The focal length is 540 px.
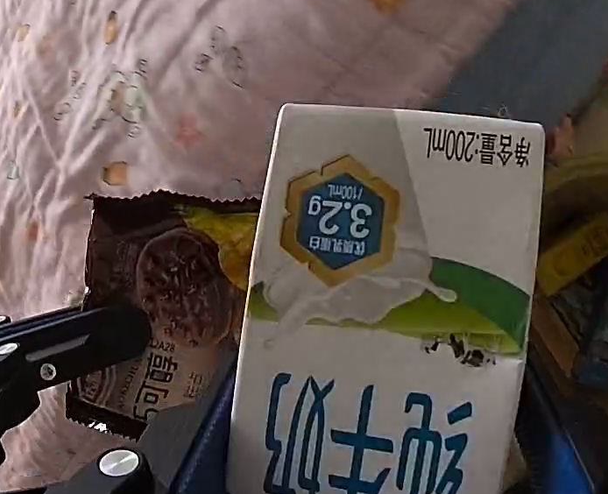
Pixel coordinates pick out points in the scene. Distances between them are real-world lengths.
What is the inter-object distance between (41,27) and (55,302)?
21.6 cm

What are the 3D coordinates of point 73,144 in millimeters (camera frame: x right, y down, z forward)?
(-159, -67, 339)

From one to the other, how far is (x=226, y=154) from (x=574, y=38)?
0.278m

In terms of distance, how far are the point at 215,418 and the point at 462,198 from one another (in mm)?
60

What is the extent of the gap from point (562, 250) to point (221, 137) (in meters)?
0.465

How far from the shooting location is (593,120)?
2.075ft

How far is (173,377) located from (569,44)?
35.9 cm

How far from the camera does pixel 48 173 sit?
0.359 meters

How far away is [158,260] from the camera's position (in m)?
0.173

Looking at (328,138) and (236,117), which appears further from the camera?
(236,117)

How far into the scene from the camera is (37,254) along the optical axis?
0.371 meters

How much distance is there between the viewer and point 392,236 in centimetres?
9.3

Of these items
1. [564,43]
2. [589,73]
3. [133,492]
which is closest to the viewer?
[133,492]

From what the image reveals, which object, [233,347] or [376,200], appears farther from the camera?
[233,347]

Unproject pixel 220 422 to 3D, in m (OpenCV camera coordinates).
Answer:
(-0.016, 0.033, 0.097)

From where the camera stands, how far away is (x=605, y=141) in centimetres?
62.5

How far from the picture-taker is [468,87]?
30.9 cm

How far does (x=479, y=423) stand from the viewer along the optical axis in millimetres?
84

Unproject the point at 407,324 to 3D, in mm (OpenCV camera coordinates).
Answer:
(18, 13, 90)

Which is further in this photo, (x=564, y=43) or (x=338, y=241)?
(x=564, y=43)

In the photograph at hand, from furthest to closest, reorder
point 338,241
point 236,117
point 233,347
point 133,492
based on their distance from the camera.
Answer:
point 236,117 → point 233,347 → point 338,241 → point 133,492

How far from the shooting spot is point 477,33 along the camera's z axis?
245mm
